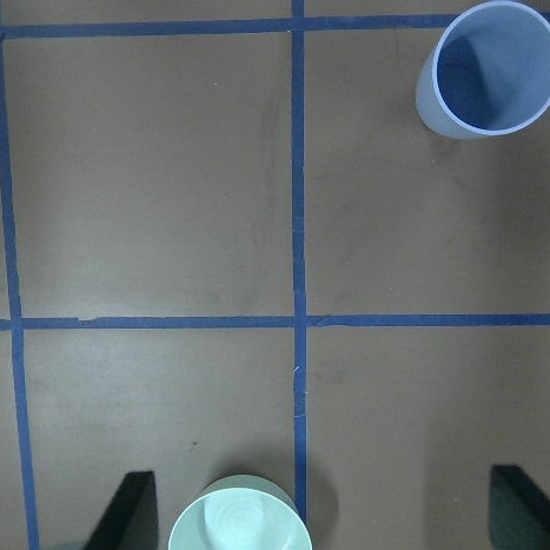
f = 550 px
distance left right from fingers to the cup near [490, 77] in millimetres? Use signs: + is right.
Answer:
148
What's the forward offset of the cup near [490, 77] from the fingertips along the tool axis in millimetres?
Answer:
280
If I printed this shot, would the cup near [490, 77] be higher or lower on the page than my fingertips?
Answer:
higher
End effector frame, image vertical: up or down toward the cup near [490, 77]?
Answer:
up
